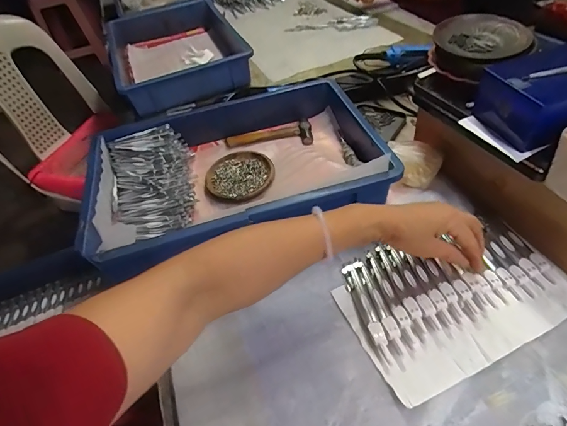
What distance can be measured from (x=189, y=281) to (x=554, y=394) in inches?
14.49

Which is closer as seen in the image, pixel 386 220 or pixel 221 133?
pixel 386 220

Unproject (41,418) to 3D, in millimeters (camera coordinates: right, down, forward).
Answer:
(-141, 120, 213)

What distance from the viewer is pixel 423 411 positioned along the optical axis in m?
0.35

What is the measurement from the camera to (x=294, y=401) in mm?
370

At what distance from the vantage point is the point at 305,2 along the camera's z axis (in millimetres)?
1159

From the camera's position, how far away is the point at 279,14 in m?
1.16

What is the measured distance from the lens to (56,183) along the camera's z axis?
1053 mm

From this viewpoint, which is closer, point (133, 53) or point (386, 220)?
point (386, 220)

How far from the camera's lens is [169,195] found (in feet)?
1.80

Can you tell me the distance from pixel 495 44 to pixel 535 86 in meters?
0.14

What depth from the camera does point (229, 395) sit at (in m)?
0.38

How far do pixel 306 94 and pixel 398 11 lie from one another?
0.61m

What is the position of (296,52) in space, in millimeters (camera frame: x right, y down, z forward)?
(34, -410, 924)

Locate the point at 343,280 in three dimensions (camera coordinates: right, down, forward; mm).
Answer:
(77, 85, 459)

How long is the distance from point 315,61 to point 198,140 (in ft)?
1.32

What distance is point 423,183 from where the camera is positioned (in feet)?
1.79

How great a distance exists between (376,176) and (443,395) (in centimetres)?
25.9

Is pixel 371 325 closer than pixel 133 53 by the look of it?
Yes

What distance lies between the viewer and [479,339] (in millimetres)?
387

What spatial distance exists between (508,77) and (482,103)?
0.165 ft

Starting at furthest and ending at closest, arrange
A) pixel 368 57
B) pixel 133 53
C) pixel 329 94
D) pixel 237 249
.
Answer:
pixel 133 53 > pixel 368 57 > pixel 329 94 > pixel 237 249

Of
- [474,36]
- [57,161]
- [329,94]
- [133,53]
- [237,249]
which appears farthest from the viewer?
[57,161]
